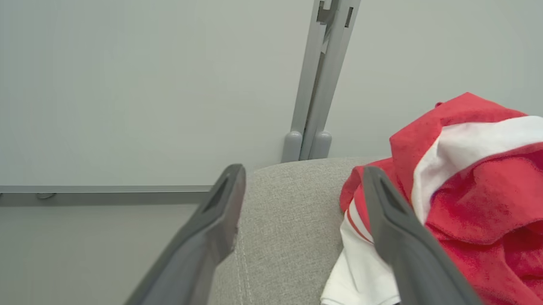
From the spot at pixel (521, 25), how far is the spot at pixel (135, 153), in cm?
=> 83.9 cm.
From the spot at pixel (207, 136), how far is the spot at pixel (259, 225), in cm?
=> 36.5 cm.
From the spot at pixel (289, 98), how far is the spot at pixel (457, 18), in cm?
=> 36.0 cm.
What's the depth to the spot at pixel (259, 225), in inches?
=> 11.6 in.
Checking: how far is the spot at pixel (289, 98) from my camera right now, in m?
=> 0.598 m.
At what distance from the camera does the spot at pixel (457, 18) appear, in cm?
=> 53.5 cm.
